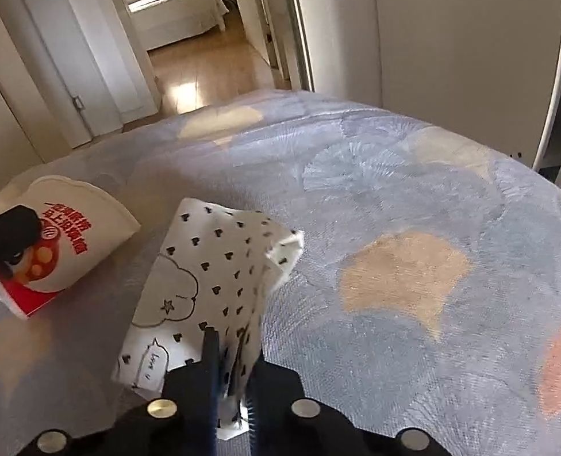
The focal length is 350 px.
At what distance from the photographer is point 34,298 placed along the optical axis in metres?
0.138

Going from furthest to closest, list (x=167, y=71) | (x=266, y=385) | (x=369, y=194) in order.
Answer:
1. (x=167, y=71)
2. (x=369, y=194)
3. (x=266, y=385)

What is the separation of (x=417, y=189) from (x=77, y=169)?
0.734 feet

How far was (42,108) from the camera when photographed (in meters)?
0.874

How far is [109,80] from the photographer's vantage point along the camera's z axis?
177.2 cm

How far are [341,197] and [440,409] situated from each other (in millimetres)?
105

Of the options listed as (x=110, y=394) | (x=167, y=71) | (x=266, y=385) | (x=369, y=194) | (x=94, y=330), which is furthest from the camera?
(x=167, y=71)

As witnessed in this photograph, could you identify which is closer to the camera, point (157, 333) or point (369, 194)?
point (157, 333)

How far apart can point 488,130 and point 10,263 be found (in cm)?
58.0

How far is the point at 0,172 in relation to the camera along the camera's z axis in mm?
653

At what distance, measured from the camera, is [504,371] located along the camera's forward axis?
10.5 centimetres

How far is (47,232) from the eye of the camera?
13.7 centimetres

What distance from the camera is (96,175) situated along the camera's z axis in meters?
0.216

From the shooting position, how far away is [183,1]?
272.0cm

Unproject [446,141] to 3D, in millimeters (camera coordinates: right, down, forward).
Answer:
(97, -50, 185)

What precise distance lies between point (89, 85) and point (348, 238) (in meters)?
2.125

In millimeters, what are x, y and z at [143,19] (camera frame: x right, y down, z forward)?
(-1185, -1982, 2721)

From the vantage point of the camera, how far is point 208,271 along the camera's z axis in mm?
135

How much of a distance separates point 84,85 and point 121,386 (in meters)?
2.136

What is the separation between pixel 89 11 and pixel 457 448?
6.987 ft

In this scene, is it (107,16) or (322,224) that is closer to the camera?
(322,224)

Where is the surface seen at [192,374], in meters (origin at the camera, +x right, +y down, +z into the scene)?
(-0.023, 0.040, 0.089)

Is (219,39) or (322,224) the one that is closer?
(322,224)
